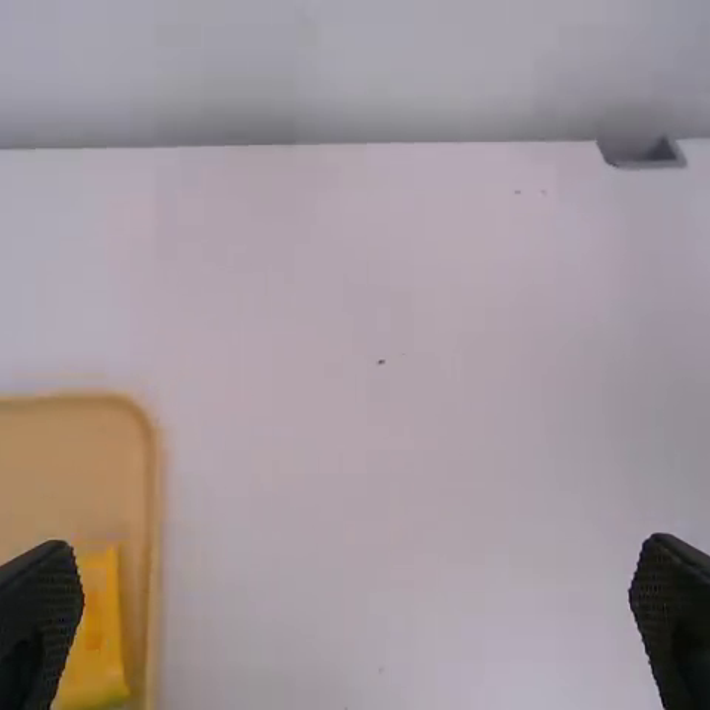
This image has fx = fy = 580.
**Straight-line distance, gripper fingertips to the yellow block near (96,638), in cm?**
18.2 centimeters

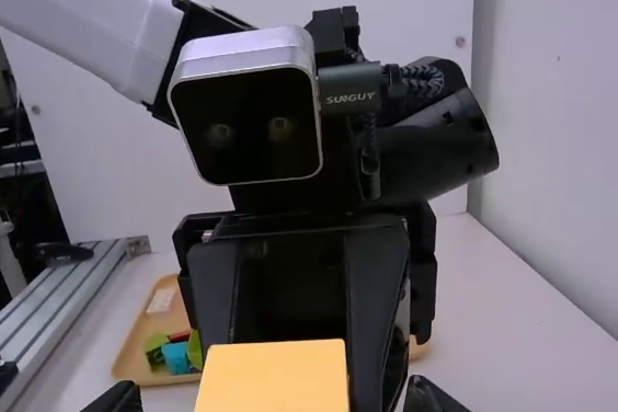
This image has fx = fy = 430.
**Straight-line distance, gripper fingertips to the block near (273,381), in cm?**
0.7 centimeters

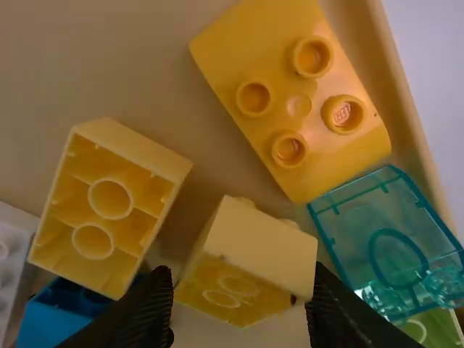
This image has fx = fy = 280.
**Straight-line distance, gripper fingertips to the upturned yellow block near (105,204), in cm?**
4.9 centimeters

